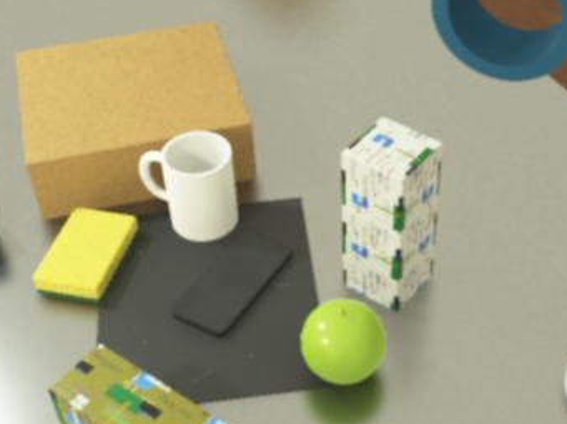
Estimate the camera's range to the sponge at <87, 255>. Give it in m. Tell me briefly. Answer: Depth: 1.078 m.
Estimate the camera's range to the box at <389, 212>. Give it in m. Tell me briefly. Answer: Depth: 0.939 m.
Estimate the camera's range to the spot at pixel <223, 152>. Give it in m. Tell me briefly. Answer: Depth: 1.107 m.
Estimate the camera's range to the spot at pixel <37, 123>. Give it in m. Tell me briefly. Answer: Depth: 1.155 m.
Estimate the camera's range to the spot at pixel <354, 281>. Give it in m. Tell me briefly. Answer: Depth: 1.045 m.
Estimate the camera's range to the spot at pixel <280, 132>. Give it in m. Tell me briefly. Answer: Depth: 1.261 m.
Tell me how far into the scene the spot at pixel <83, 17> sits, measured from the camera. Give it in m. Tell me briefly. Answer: About 1.482 m from the camera.
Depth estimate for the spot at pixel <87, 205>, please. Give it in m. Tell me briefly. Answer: Close to 1.162 m.
